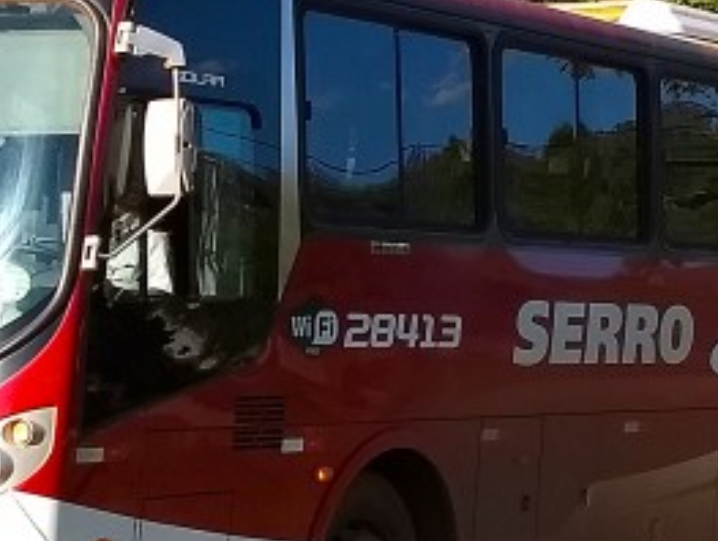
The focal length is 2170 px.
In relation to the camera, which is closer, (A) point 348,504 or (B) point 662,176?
(A) point 348,504

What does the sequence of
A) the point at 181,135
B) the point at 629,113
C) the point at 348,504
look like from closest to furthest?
the point at 181,135 → the point at 348,504 → the point at 629,113

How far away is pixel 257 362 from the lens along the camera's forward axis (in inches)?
362

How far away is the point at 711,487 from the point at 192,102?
528cm

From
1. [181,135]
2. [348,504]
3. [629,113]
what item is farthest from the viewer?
[629,113]

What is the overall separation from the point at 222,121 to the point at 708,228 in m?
4.57

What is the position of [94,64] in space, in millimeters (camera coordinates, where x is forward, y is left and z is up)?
(8464, 1035, 805)

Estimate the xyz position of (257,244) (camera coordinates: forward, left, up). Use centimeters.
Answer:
(926, 43, 11)

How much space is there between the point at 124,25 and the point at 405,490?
3.05 metres

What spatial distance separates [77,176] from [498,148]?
3.30m

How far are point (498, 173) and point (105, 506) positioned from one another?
3.52m

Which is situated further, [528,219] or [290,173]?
[528,219]

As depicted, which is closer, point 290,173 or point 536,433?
point 290,173

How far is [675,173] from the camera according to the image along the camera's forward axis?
1258 centimetres

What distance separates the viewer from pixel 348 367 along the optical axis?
32.1 ft

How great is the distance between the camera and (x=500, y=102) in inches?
439

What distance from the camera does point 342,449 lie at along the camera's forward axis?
9.69 m

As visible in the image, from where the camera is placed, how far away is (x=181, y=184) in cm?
819

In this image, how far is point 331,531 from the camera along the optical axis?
979cm

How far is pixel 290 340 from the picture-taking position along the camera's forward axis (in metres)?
9.40

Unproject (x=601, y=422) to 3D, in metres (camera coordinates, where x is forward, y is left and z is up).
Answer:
(11.79, -1.32, -0.82)

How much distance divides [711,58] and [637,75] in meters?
0.91
